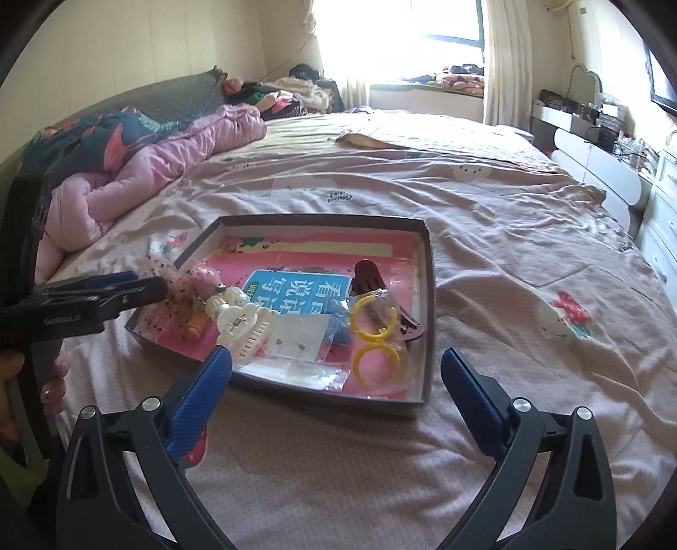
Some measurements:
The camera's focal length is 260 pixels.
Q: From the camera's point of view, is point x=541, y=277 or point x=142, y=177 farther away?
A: Point x=142, y=177
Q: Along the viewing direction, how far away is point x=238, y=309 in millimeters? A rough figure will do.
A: 223 mm
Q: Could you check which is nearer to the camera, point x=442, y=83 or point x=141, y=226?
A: Point x=141, y=226
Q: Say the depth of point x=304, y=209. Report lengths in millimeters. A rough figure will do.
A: 428 mm
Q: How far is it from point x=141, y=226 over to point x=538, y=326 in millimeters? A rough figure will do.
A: 739 mm
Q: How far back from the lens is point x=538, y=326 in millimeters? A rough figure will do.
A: 199 mm
